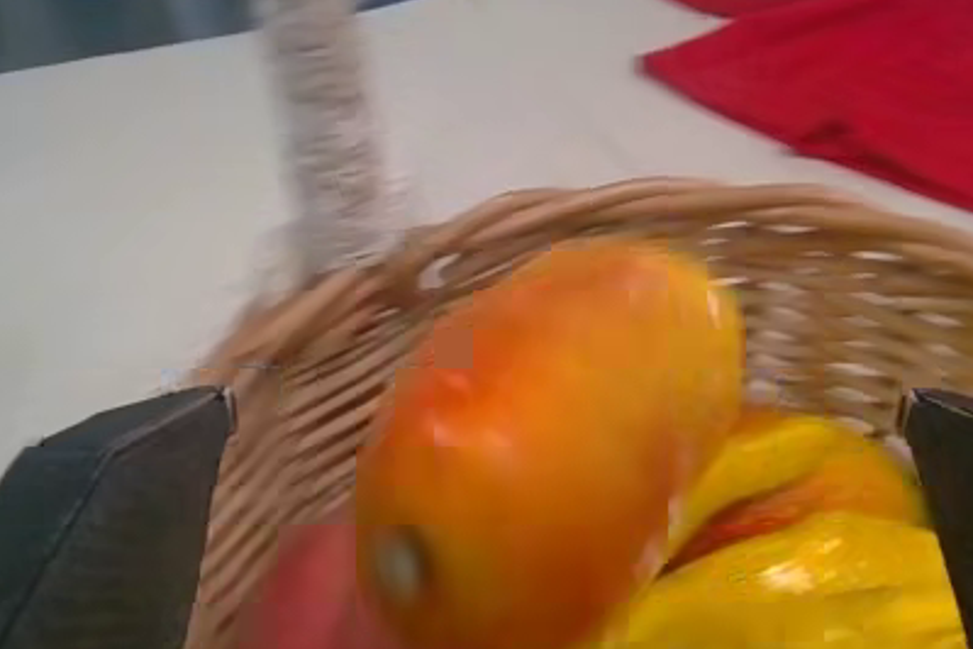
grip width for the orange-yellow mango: 41 mm.
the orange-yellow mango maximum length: 63 mm.
